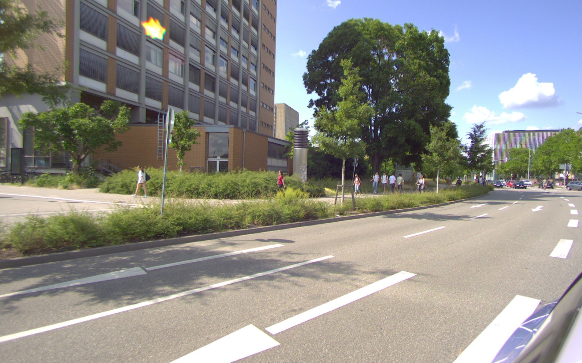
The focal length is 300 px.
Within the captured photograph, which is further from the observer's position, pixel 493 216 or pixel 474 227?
pixel 493 216

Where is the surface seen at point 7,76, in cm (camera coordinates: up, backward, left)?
(170, -520, 483)

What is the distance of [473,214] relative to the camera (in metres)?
13.3

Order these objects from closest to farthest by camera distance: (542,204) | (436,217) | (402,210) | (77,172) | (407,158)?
(436,217), (402,210), (542,204), (77,172), (407,158)

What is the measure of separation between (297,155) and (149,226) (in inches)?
526

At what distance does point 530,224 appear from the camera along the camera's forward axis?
10.4 m

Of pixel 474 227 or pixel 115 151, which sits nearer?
pixel 474 227

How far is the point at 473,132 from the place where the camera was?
96.4 feet

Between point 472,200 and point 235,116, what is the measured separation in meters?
36.5

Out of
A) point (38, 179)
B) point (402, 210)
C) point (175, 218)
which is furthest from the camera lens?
point (38, 179)

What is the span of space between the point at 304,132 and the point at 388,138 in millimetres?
13592

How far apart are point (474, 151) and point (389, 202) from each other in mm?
20169

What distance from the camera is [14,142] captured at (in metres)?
25.7

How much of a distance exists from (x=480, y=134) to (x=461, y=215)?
20.6m

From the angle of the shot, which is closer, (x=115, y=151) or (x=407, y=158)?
(x=115, y=151)

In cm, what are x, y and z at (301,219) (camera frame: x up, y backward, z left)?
(-132, -998, -48)

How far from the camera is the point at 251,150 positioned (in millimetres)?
27012

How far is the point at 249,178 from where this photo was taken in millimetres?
16845

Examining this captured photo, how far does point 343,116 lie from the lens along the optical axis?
1154 centimetres

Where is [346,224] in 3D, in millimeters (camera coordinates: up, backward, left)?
(-1471, -9807, -1917)

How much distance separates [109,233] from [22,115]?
20821mm

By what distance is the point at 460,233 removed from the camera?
8.58m

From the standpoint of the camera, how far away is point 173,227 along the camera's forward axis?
23.5ft
